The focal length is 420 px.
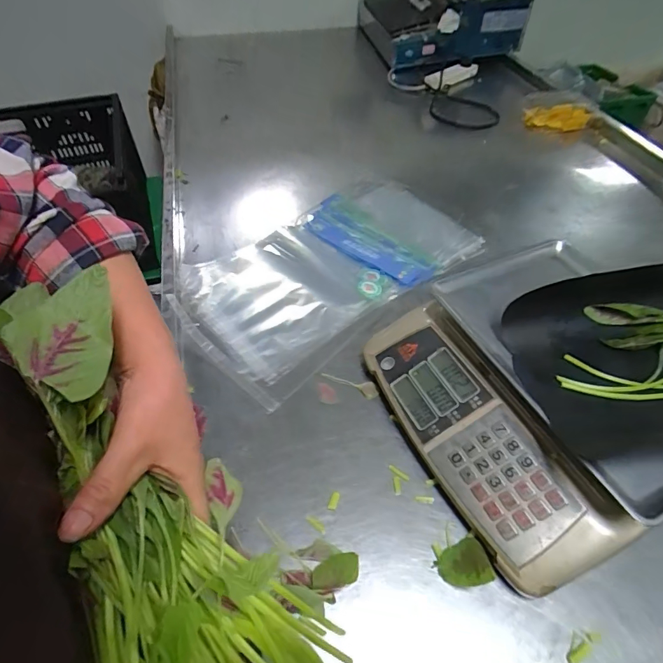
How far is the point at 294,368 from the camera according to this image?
1.979 feet

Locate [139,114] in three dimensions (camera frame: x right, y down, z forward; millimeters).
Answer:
(-626, -708, 1342)

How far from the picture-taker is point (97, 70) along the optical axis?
127.7 centimetres

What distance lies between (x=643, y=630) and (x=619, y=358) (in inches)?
10.80

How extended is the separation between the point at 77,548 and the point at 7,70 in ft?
5.688

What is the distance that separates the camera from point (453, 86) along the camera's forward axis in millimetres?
1417

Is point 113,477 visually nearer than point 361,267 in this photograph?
Yes

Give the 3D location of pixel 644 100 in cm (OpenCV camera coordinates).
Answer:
(146.9, -108.5, 202.5)

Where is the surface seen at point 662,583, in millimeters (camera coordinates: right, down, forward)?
(343, 262, 451)

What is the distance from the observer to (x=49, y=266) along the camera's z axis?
0.941 ft

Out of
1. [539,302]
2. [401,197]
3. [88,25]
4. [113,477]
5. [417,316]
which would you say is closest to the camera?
[113,477]

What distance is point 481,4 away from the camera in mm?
1397

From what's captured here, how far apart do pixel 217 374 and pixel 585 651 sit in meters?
0.499

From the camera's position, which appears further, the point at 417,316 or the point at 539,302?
the point at 417,316

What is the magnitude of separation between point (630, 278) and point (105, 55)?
58.47 inches

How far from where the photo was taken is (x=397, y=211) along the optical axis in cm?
85.1

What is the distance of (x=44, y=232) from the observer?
28.4cm

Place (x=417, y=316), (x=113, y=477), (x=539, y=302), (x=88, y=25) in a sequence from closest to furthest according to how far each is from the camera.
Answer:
(x=113, y=477)
(x=539, y=302)
(x=417, y=316)
(x=88, y=25)

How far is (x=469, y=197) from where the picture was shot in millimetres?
985

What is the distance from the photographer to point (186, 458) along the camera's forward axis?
0.272 metres

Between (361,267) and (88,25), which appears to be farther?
(88,25)

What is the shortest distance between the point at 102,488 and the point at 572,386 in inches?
18.41

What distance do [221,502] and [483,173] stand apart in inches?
51.02
